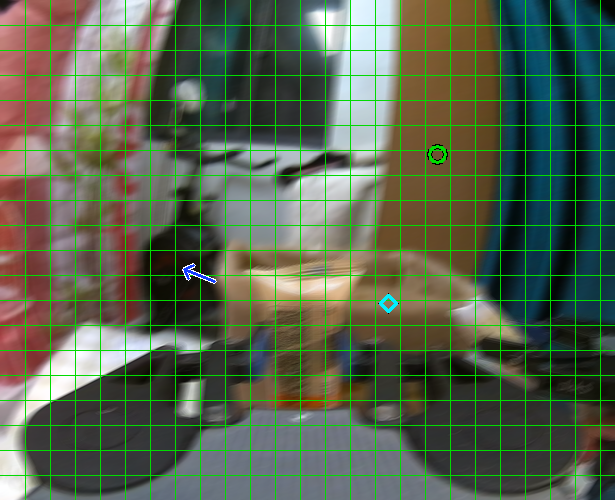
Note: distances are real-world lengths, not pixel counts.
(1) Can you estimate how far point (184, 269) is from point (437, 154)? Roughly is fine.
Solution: The segment joining point (437, 154) and point (184, 269) has a length of 113 centimetres.
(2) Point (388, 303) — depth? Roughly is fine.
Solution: The depth of point (388, 303) is 26 centimetres.
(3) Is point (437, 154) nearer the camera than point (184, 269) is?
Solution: Yes
